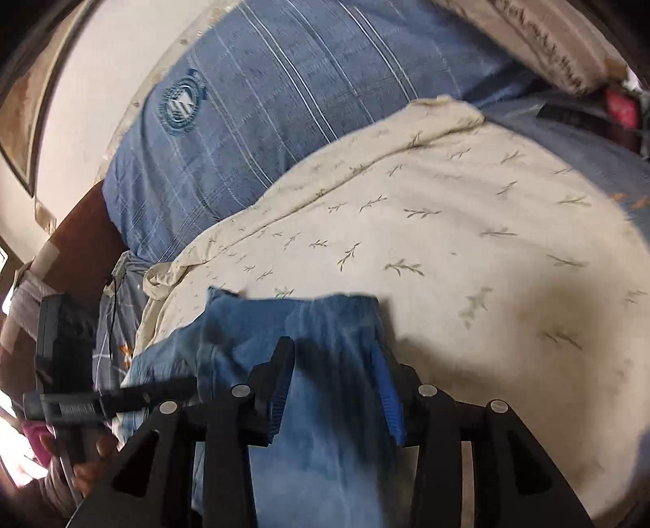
> Is distance camera to the surface at (189,144) smaller than 90 centimeters?
yes
> Of the surface at (287,364) and the blue striped pillow at (264,102), which lies nearer to the camera?
surface at (287,364)
> Checking: how far is the surface at (462,130) from my camera right now? In centimeters, please.
21.7
